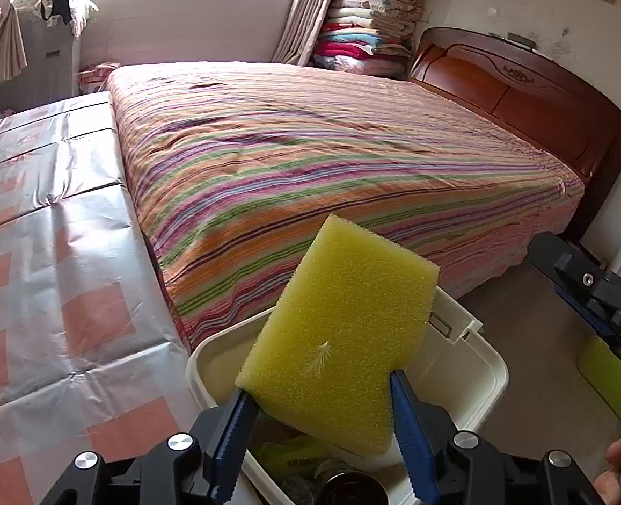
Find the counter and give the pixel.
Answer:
(0, 306)

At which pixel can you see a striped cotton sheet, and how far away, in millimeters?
[322,156], 484 millimeters

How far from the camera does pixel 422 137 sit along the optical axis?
2.588ft

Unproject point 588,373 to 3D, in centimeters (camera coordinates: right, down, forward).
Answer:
(115.3, 45.6, 93.0)

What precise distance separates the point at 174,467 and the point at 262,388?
4.3cm

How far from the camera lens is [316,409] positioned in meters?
0.101

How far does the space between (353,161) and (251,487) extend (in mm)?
455

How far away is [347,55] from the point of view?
225.6cm

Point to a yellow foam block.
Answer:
(341, 330)

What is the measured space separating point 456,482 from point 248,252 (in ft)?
0.953

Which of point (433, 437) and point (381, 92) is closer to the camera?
point (433, 437)

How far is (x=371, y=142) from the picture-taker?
614 mm

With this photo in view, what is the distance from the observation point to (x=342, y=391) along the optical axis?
0.105m

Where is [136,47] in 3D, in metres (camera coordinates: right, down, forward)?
(-1.319, -1.613, 1.899)

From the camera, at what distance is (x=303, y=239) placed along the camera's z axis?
0.367 metres

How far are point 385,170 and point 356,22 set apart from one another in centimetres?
237.3

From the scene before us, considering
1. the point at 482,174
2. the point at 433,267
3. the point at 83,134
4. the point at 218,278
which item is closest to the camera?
the point at 433,267

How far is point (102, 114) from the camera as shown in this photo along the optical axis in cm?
57.4

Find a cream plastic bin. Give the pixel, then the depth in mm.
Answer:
(466, 382), 263 mm

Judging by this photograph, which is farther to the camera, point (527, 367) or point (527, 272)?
point (527, 272)

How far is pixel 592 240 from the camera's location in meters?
1.504
